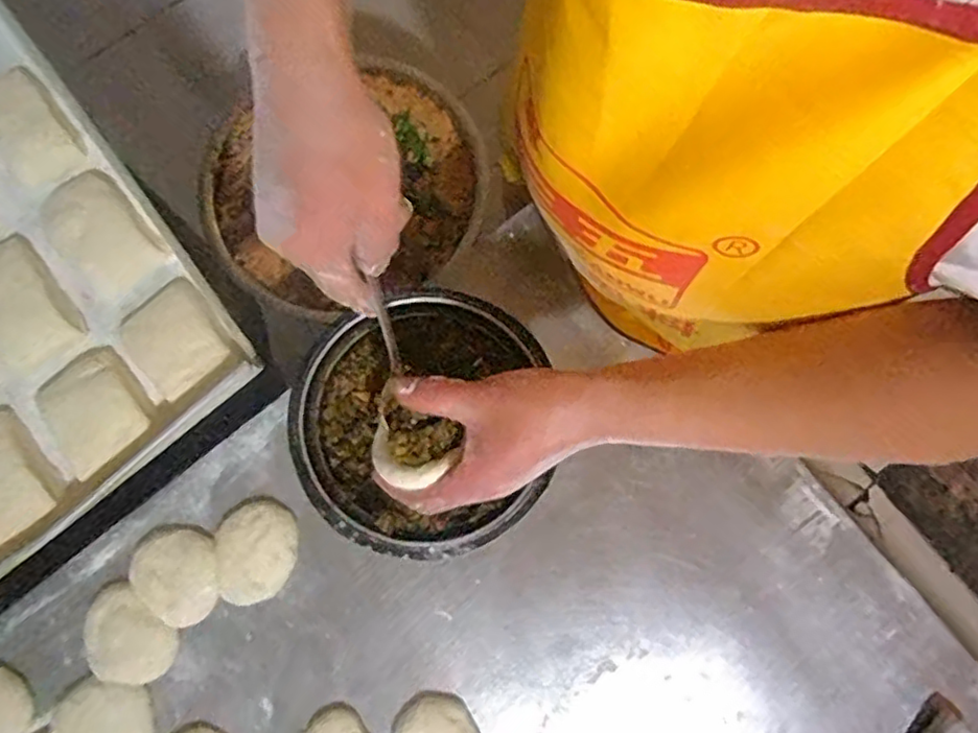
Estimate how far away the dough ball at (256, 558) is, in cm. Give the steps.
Endpoints: (255, 497), (255, 604)
True size ≈ 8.8 cm
Size in pixels = 604 − 497 = 107 px
Focal length ≈ 660 px
Depth = focal length × true size / size in pixels = 660 × 8.8 / 107 = 54.3 cm
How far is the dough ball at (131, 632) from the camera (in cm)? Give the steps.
Endpoints: (124, 581), (125, 684)
True size ≈ 8.3 cm
Size in pixels = √((125 − 124)² + (684 − 581)²) = 103 px
Depth = focal length × true size / size in pixels = 660 × 8.3 / 103 = 53.2 cm
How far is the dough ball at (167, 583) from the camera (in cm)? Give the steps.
Endpoints: (175, 524), (175, 628)
True size ≈ 8.5 cm
Size in pixels = 628 − 524 = 104 px
Depth = focal length × true size / size in pixels = 660 × 8.5 / 104 = 53.9 cm
